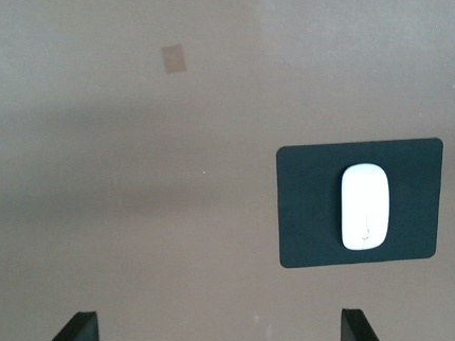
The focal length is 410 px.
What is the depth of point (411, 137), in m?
0.500
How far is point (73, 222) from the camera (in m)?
0.507
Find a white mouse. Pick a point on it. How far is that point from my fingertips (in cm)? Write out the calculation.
Where the fingertips would meet: pixel (222, 317), depth ~ 16.4 cm
White mouse: pixel (365, 194), depth ~ 50.0 cm
Forward = object depth - fingertip depth = 50.0 - 16.4 = 33.6 cm
Right of the fingertips ~ 15.4 cm
Down from the fingertips ~ -2.3 cm
Straight-line distance = sqrt(forward**2 + right**2 + down**2) = sqrt(33.6**2 + 15.4**2 + (-2.3)**2) = 37.0 cm
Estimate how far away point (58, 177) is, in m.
0.492
